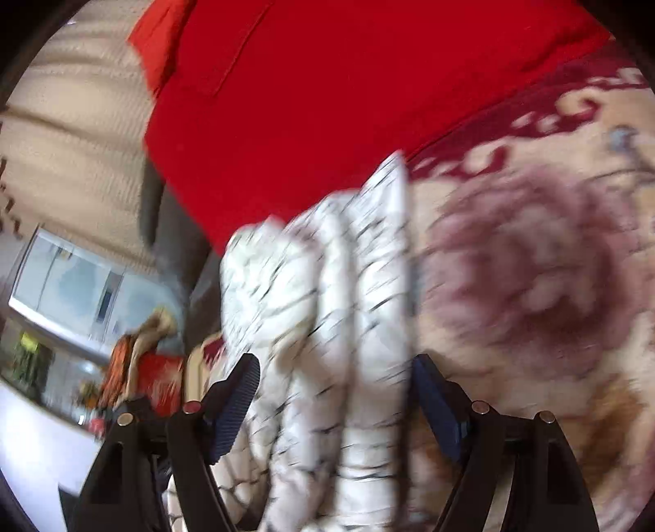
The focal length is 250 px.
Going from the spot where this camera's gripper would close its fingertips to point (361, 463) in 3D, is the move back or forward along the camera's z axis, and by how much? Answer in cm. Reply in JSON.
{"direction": "back", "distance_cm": 3.2}

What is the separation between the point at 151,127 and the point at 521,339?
75.8cm

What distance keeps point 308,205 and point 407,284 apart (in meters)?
0.266

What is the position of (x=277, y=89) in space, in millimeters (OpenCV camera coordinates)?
(-79, -286, 273)

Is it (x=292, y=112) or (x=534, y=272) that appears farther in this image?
(x=292, y=112)

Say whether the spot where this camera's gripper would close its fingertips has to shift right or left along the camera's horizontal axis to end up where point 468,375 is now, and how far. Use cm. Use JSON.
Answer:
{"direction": "right", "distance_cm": 6.7}

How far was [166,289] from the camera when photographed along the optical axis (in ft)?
3.818

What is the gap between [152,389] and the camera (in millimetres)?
676

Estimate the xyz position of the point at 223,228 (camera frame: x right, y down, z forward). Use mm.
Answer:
(-219, -119, 466)

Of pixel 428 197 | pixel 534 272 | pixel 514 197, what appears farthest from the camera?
pixel 428 197

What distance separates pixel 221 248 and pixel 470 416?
530mm

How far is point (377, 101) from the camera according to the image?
23.7 centimetres

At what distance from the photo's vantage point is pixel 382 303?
139 millimetres

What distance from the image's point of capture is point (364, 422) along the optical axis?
0.359 feet

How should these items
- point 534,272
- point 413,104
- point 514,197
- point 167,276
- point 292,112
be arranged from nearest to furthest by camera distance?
point 534,272, point 514,197, point 413,104, point 292,112, point 167,276

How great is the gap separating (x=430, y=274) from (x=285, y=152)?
0.298 meters

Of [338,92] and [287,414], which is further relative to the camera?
[338,92]

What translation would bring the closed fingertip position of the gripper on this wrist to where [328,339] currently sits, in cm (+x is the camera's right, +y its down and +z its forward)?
(-0.3, -0.8, 0.8)

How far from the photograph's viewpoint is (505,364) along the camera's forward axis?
0.323 ft

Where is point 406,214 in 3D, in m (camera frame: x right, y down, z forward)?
(0.057, -0.056, 0.180)

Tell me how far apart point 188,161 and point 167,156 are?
0.311 feet

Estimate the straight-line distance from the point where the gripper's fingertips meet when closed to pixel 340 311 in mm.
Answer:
28

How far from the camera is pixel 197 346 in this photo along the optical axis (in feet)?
2.712

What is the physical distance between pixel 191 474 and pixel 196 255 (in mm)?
733

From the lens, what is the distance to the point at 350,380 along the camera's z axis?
4.92 inches

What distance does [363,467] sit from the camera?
96 mm

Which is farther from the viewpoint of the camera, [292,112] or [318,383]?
[292,112]
